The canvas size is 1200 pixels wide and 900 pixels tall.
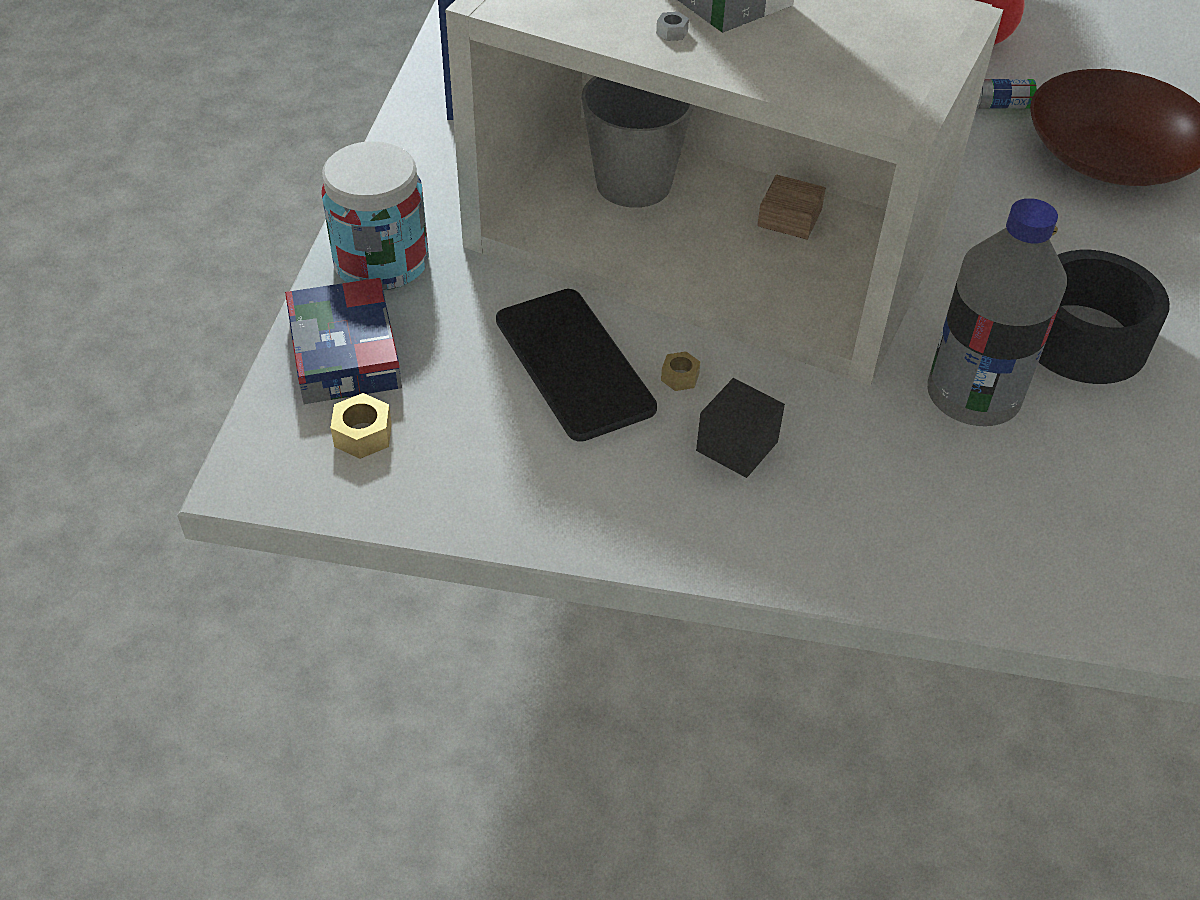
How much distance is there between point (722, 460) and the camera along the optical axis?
934mm

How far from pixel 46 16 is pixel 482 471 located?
2299mm

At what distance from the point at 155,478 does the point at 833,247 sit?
1233mm

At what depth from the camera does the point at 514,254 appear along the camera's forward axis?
1.07m

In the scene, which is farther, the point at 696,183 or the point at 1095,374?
the point at 696,183

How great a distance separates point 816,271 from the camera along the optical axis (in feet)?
3.44

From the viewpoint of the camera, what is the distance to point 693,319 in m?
1.03

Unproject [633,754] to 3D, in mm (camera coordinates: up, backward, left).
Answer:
(-381, -1675, -42)

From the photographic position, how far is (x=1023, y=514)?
916 mm

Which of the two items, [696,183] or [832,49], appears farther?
[696,183]

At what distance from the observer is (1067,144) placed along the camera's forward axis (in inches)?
46.87

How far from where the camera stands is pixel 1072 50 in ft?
4.26

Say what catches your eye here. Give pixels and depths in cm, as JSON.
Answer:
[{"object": "phone", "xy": [576, 365], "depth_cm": 99.0}, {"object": "block", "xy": [791, 206], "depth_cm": 106.3}]

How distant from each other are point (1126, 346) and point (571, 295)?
41.3 centimetres

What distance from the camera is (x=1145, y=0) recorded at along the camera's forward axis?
1362mm

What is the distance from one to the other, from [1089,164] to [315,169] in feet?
5.37

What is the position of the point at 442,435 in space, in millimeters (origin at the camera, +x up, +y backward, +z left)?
(10, -952, 112)

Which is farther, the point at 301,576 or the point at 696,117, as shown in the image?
the point at 301,576
